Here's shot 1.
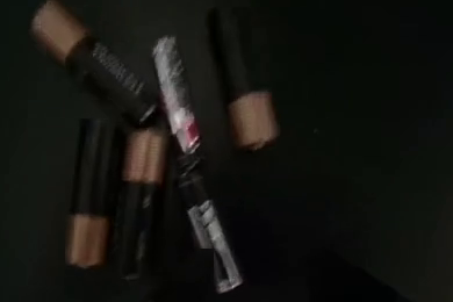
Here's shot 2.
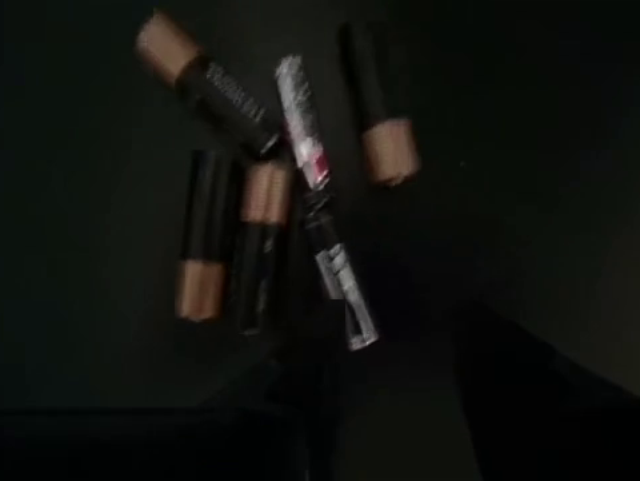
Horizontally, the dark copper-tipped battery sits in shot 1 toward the left.
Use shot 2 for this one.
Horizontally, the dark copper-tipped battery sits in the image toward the left.
